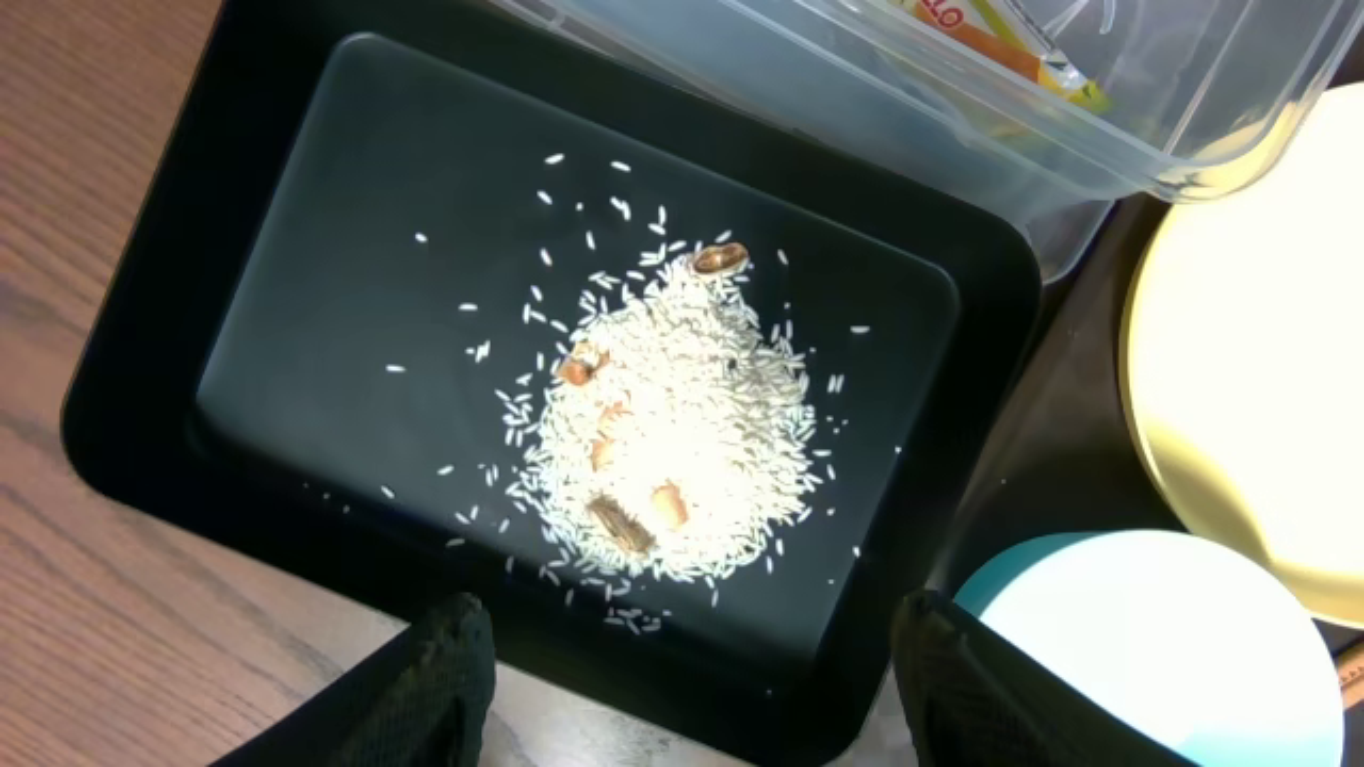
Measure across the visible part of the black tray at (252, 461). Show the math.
Physical size: about 26.9 cm
Edge pixels: (150, 197), (946, 519)
Size in pixels = sqrt((946 - 150)^2 + (519 - 197)^2) = 859 px
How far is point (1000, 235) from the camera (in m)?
0.21
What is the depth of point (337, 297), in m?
0.25
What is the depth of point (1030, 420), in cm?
25.1
